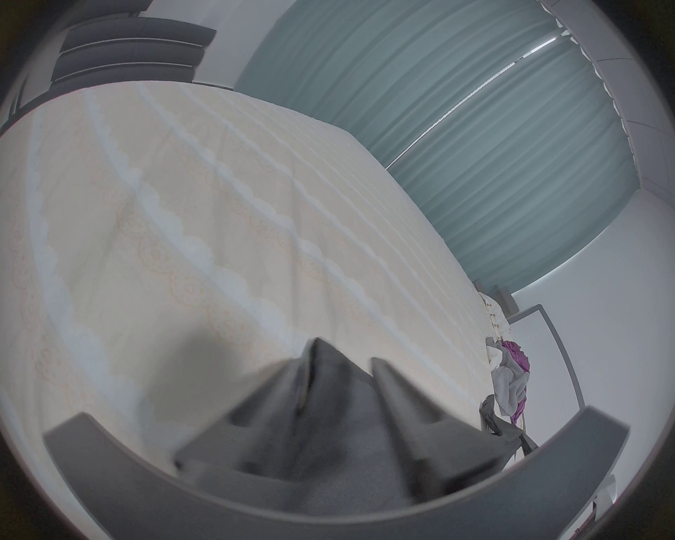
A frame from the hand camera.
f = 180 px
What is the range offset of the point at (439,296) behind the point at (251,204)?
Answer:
224 millimeters more distance.
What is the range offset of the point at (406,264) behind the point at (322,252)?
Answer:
142 millimeters more distance.
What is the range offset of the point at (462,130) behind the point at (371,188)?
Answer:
412 millimeters more distance.
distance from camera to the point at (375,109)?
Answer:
Around 975 millimeters.
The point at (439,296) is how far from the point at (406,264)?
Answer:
Straight line: 134 millimeters.
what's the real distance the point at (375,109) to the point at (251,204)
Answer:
They're about 1373 millimeters apart.
